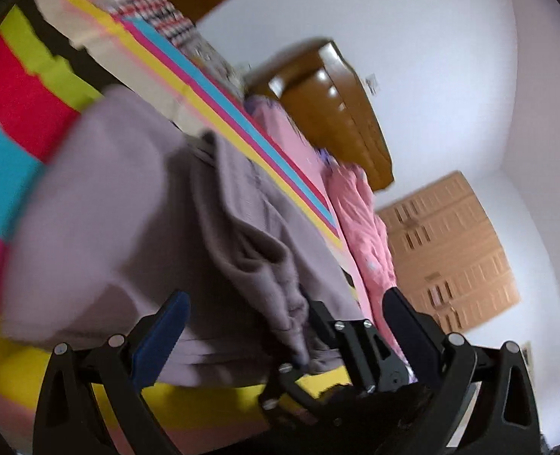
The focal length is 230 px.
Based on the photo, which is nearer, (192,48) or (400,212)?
(192,48)

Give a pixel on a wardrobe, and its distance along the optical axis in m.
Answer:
[451,249], 2.167 m

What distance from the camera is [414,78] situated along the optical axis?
56.47 inches

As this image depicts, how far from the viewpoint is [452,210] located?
2308 millimetres

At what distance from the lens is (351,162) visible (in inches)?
78.69

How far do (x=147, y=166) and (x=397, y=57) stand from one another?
1.953 meters

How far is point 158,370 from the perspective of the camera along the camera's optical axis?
6.8 centimetres

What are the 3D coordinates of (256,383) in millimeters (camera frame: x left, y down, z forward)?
(20, 130, 165)

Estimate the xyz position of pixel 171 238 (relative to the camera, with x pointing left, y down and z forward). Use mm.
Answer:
(80, 8, 161)

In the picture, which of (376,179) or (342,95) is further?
(376,179)

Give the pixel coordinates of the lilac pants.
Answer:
(109, 218)

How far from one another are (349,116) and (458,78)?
1.288m

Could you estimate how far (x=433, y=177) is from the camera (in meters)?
2.607

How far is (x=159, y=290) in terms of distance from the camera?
13.6 centimetres

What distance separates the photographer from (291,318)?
0.148 meters

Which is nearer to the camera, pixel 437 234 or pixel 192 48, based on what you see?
pixel 192 48

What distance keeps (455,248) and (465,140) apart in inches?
53.02

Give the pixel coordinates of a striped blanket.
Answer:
(18, 101)

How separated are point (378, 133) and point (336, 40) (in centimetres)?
91.9

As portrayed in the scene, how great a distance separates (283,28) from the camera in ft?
3.544
